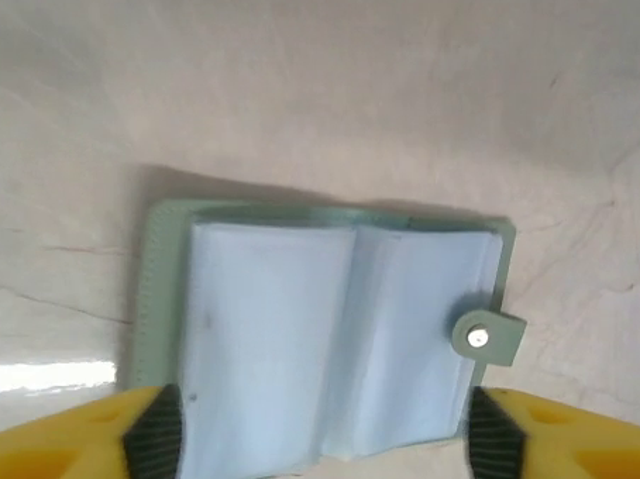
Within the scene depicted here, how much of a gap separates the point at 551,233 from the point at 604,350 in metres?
0.087

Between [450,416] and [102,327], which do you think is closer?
[102,327]

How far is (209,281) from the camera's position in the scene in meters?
0.181

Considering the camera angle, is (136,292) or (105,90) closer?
(105,90)

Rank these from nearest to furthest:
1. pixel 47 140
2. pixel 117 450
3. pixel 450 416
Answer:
pixel 117 450 < pixel 47 140 < pixel 450 416

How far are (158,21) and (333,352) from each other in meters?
0.129

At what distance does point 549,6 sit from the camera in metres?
0.220

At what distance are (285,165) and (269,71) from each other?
32 mm

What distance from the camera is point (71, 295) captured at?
173mm

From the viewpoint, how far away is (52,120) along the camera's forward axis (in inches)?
6.16

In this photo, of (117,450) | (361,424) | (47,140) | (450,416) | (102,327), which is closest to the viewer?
(117,450)

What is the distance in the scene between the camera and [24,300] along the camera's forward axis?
0.167m

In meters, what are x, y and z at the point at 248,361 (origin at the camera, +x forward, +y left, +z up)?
(0.194, 0.025, -0.042)

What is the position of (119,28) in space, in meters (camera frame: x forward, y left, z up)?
(0.157, 0.058, 0.061)

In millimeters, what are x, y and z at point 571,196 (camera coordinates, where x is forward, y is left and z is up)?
(256, -117, 20)

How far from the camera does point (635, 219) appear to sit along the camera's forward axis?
0.280 m

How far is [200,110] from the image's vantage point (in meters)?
0.173

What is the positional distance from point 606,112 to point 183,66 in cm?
19.3

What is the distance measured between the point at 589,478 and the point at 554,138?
0.205 m

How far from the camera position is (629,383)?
12.51 inches

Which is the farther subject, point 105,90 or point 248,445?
point 248,445

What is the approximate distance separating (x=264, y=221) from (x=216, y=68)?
0.173ft

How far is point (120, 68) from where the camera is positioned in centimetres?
16.0
